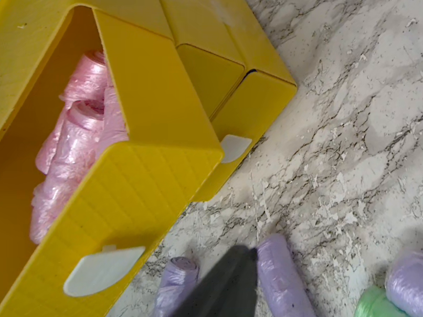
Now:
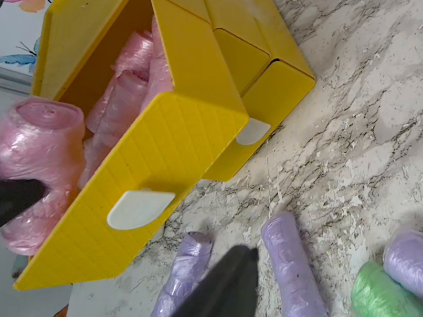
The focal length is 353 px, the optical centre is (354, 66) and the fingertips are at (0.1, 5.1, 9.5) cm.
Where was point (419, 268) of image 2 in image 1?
out of view
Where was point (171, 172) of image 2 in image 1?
[138, 224]
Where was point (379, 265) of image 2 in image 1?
[380, 291]
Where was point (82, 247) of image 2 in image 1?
out of view
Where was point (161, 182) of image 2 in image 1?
[127, 236]
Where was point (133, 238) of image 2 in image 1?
[102, 297]
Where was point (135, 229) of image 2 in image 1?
[101, 291]
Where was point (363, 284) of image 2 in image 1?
[365, 315]
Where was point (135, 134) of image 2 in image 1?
[86, 193]
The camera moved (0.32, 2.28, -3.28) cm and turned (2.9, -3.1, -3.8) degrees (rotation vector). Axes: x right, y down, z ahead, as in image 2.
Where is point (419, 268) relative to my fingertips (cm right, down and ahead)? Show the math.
Match in image 1: out of view, so can't triangulate
Depth ≈ 27.0 cm
Right of the camera ≈ 4.9 cm
Down from the camera ≈ 14.4 cm
Offset = (right, down, depth) − fingertips = (4.9, 14.4, 27.0) − (0.1, 5.1, 9.5) = (4.8, 9.3, 17.5) cm
Would closing now pinch that exact spot? no
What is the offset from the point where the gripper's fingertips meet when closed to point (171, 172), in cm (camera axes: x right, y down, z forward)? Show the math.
Match in image 1: (138, 224)
Lens distortion: small
With the camera's turn undone = (138, 224) rotated by (-2.9, 3.1, 3.8) degrees = (149, 226)
Shift in y = 226 − 172 = 54 px
Pixels from centre = 226 − 66 = 160 px
Depth = (focal length × move down − pixels from centre × move ahead) ÷ shift = (353 × 2.28 − 160 × (-3.28)) ÷ 54 = (804.84 − (-524.8)) ÷ 54 = 1329.64 ÷ 54 = 24.6 cm
Right of the camera ≈ -12.8 cm
Down from the camera ≈ 6.9 cm
Offset = (right, down, depth) − fingertips = (-12.8, 6.9, 24.6) − (0.1, 5.1, 9.5) = (-12.9, 1.8, 15.1) cm
Would closing now pinch that exact spot? no
